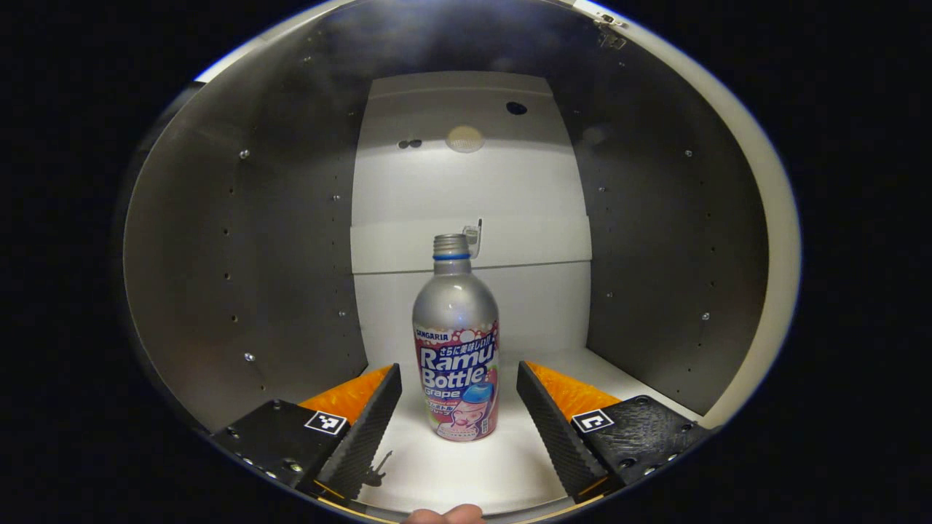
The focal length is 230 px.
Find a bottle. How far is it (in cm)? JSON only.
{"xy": [456, 342], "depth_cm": 13.0}
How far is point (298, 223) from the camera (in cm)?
16.8
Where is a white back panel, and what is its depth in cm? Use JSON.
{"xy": [470, 190], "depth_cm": 28.8}
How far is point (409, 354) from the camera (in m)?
0.290
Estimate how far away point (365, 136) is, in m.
0.286
